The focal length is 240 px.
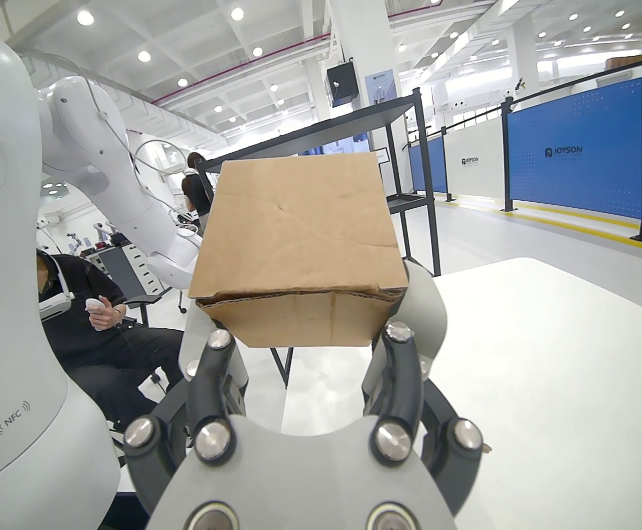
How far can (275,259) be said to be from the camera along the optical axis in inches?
3.90

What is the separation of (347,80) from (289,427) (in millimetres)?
4436

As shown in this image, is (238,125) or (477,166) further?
(238,125)

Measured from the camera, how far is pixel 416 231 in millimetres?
2638

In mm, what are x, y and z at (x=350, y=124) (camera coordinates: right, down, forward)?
(141, -479, 810)

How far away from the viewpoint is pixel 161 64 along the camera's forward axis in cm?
497.6

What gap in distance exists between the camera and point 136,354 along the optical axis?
33.29 inches

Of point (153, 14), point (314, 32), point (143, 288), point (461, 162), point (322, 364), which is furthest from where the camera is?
point (314, 32)

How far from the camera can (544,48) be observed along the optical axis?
12.319 ft

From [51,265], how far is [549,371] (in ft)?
4.23

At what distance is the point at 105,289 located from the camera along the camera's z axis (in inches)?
35.08

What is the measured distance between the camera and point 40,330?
28.0 cm

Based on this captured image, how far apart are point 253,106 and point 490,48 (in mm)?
5469

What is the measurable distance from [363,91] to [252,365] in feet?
12.99

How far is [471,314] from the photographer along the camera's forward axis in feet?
1.45

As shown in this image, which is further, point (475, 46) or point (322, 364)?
point (475, 46)

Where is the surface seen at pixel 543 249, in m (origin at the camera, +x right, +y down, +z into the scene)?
(1.706, -0.114, 1.637)
